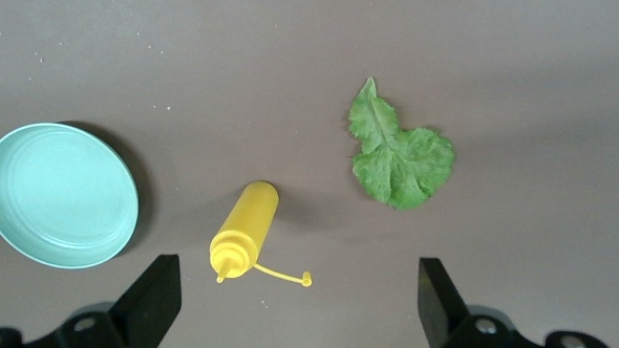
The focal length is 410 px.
> I want to know the distance between the gripper fingertips and the green lettuce leaf near (401, 167).
13.9 inches
> How far must the end effector move forward until its tips are level with the yellow squeeze bottle near (237, 242)?
8.4 inches
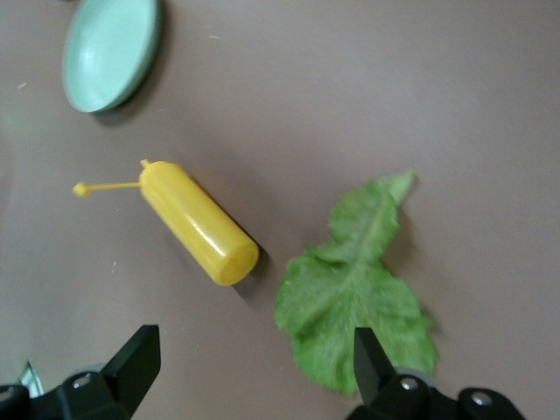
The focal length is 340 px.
> I want to know the distance between the gripper fingertips and the yellow squeeze bottle near (222, 248).
4.9 inches
